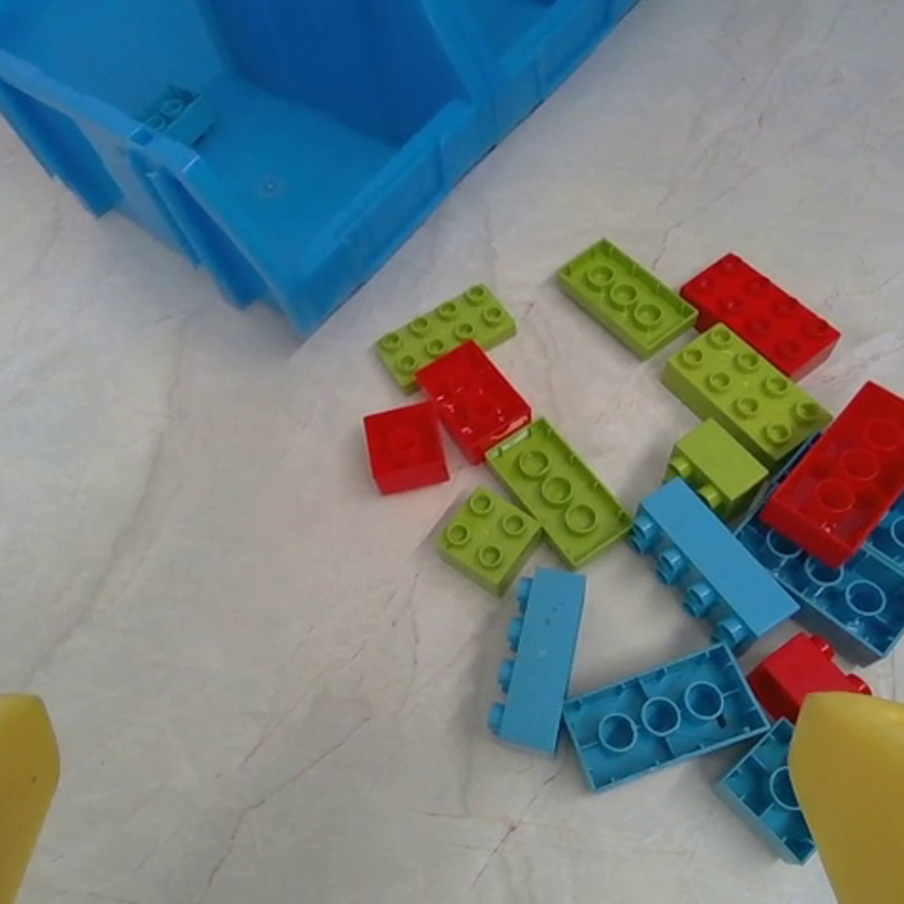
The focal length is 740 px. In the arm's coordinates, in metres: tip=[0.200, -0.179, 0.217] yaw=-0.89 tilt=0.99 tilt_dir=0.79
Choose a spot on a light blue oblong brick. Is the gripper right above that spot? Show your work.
Light blue oblong brick: at (541, 660)
Spot straight below the gripper: (511, 828)
Gap right in the image ≈ 0.016 m
Gap up in the image ≈ 0.051 m
Image right, in the arm's axes = (cos(yaw), sin(yaw)) = (cos(-0.89), sin(-0.89)) = (0.629, -0.777)
Image up, in the arm's axes = (-sin(yaw), cos(yaw)) = (0.777, 0.629)
Move = gap right × image right + gap up × image up = 0.016 × (0.629, -0.777) + 0.051 × (0.777, 0.629) = (0.050, 0.020) m
Goal = tip + move = (0.200, -0.179) + (0.050, 0.020) = (0.250, -0.159) m
Length of the move = √(0.050² + 0.020²) = 0.054 m
Lined up (within 0.02 m)? 0.054 ≥ 0.02, so no
